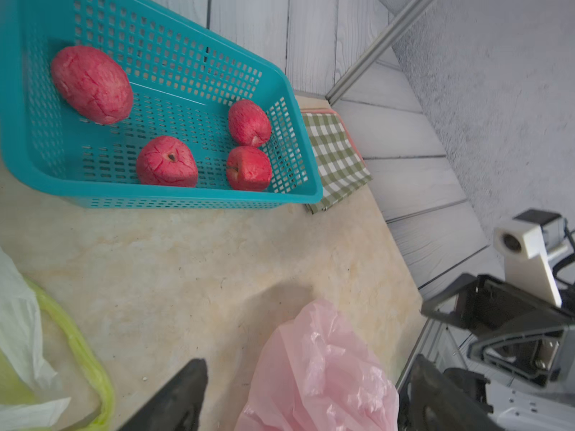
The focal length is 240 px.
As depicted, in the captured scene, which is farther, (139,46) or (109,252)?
(139,46)

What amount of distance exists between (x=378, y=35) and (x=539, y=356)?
696 millimetres

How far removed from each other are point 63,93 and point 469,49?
30.39 inches

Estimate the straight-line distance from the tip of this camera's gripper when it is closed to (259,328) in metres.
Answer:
0.29

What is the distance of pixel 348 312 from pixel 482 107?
0.57m

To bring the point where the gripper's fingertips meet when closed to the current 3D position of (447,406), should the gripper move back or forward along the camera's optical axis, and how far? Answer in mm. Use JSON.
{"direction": "back", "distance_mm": 28}

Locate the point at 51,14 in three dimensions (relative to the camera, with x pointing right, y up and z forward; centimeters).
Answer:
(-25.0, 20.0, 28.3)

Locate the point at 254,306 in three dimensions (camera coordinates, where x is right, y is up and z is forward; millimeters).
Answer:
(-49, -133, 369)

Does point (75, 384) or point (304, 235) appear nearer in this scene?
point (75, 384)

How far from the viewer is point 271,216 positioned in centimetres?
45.6

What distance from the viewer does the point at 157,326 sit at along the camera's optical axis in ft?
0.94

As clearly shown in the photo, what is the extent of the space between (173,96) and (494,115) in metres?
0.70

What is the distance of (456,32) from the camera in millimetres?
573

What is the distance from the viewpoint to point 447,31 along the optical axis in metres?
0.58

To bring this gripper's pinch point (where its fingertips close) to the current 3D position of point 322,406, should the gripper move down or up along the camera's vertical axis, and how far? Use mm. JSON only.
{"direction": "down", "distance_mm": 145}

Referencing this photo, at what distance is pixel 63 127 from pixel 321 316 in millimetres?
390

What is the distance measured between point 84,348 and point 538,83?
87.6cm

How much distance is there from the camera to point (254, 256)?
0.40m

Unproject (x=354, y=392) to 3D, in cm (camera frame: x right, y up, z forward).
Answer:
(7.9, -19.7, 27.3)

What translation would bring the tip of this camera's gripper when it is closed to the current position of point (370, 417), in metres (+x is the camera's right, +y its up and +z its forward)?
(0.092, -0.165, 0.173)

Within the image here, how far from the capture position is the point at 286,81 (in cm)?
44.8

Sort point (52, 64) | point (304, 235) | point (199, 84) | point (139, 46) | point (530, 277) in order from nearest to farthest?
point (530, 277), point (52, 64), point (139, 46), point (199, 84), point (304, 235)

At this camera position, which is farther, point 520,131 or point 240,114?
point 520,131

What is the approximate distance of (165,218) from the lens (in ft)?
1.11

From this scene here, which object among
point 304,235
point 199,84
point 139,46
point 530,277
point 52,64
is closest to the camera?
point 530,277

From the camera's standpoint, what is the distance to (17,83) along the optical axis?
0.21m

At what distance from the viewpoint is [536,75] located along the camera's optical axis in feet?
1.65
